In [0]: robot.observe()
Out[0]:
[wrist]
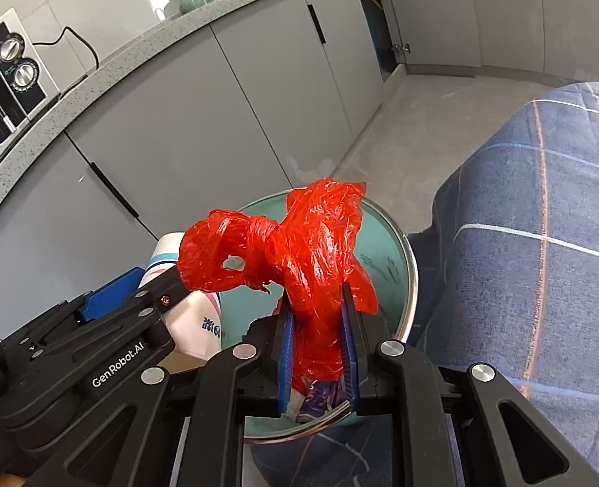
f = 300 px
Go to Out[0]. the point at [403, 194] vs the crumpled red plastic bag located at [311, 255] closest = The crumpled red plastic bag located at [311, 255]
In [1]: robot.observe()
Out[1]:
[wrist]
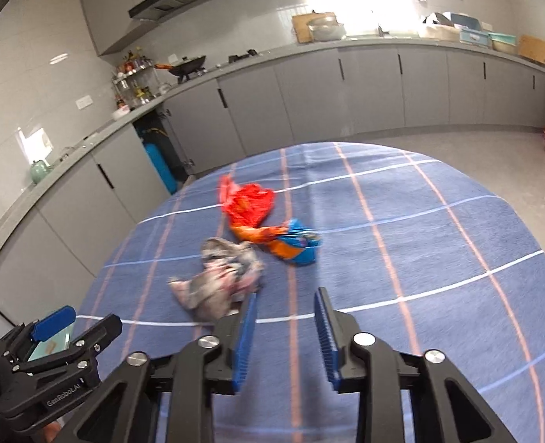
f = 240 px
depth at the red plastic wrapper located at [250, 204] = 28.4 cm
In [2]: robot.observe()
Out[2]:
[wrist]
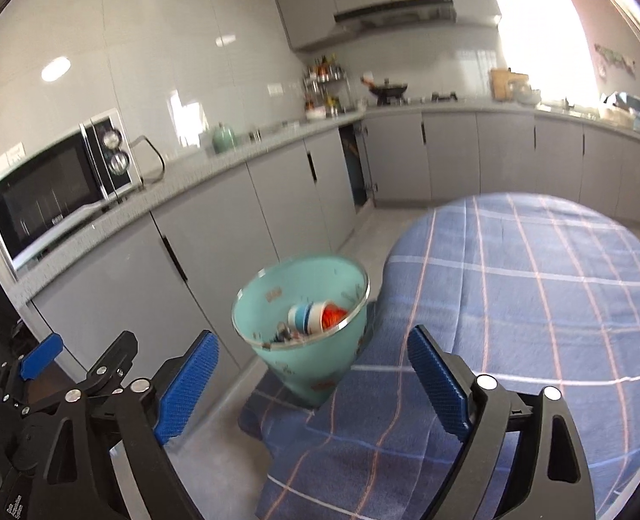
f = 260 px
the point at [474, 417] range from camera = 5.8 cm
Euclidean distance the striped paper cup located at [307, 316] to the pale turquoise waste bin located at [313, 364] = 13.5 cm
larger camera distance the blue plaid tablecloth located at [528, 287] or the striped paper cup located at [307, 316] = The striped paper cup
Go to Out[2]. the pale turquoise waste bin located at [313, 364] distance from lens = 34.7 cm
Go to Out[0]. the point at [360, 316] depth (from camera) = 9.4 cm
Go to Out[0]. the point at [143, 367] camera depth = 9.6 cm
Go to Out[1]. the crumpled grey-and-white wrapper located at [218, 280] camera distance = 17.8 cm
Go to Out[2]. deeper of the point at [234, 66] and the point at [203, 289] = The point at [234, 66]
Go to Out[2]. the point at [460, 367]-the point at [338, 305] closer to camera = The point at [460, 367]
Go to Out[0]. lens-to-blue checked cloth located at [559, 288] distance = 12.2 cm
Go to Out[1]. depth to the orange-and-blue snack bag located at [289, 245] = 22.1 cm
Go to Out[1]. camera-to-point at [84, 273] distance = 74.0 cm
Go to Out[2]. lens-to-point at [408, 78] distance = 175.7 cm
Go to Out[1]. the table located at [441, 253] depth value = 17.8 cm
